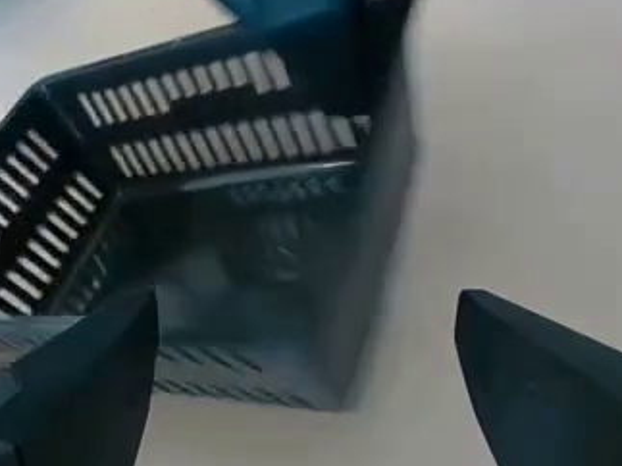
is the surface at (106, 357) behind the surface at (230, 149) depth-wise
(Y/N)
N.

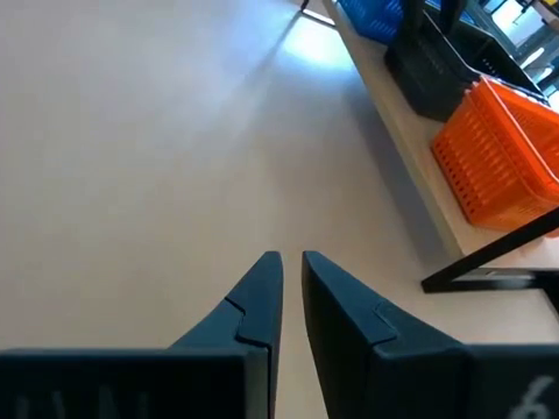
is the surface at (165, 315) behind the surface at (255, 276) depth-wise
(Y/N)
Y.

